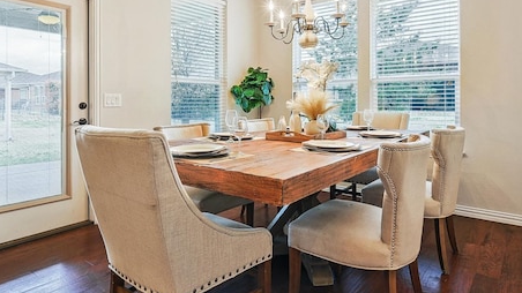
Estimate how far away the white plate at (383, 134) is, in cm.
253.9
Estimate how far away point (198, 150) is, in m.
1.694
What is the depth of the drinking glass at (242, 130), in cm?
224.8
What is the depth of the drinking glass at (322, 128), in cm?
212.7
